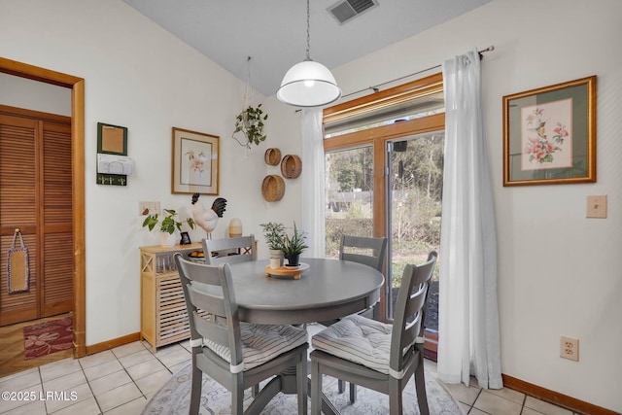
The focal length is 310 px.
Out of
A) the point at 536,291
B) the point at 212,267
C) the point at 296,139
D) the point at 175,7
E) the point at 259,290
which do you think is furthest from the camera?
the point at 296,139

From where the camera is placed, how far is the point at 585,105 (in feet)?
5.70

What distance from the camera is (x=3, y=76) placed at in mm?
2943

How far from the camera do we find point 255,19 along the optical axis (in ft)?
8.38

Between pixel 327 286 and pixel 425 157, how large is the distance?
152 cm

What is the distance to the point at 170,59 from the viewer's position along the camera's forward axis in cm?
294

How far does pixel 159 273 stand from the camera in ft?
8.49

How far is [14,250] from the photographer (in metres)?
2.99

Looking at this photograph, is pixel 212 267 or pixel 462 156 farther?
pixel 462 156

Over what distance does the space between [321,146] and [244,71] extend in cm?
120

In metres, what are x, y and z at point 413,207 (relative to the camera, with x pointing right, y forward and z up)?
(0.86, 2.61, 0.00)

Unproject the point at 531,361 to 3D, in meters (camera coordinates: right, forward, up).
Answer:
(1.37, 1.93, -0.95)

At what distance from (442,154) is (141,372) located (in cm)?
274

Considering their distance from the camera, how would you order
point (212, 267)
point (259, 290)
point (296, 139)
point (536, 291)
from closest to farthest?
point (212, 267)
point (259, 290)
point (536, 291)
point (296, 139)

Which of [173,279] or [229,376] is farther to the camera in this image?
[173,279]

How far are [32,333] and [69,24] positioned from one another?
2659 mm

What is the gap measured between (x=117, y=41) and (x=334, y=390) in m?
3.18

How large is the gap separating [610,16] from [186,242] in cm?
331

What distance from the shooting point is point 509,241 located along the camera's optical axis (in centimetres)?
202

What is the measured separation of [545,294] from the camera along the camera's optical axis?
1.89 meters

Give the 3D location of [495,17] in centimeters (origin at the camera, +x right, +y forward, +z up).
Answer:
(121, 204, 124)

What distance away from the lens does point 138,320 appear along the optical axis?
8.99 feet

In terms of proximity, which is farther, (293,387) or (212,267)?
(293,387)
